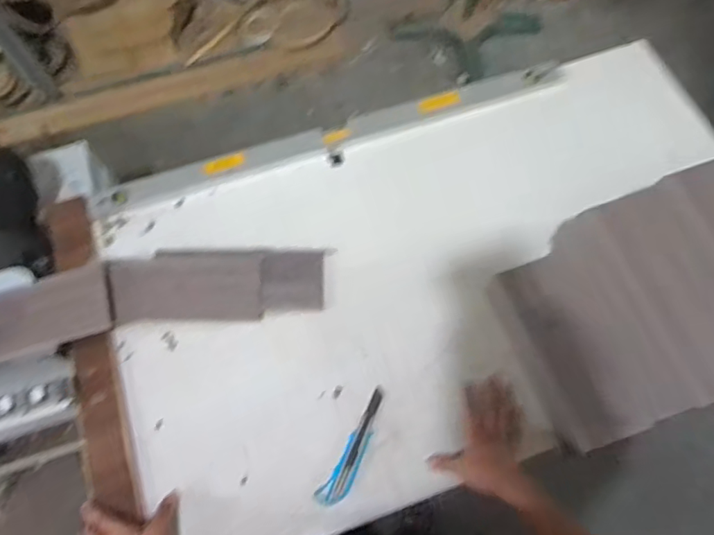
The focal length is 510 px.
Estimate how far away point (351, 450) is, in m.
0.796
